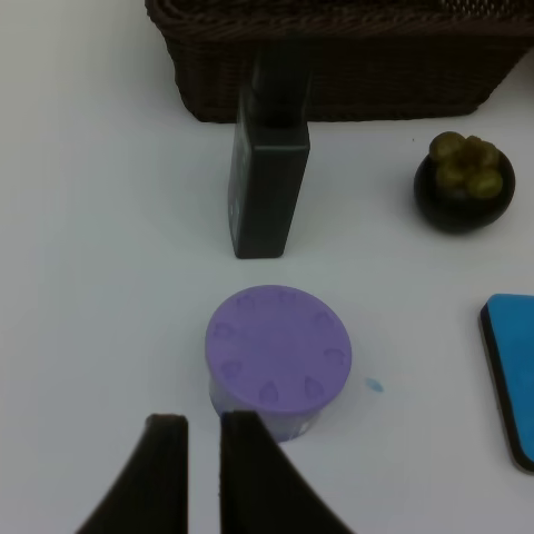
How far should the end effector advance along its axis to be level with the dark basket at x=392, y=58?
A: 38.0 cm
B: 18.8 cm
A: 38.0 cm
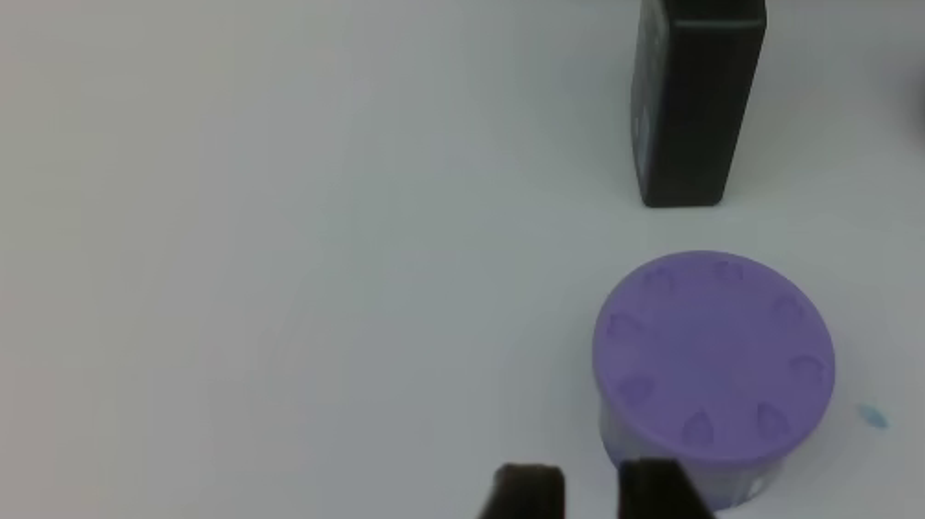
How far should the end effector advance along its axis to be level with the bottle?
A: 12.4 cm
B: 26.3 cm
B: 26.3 cm
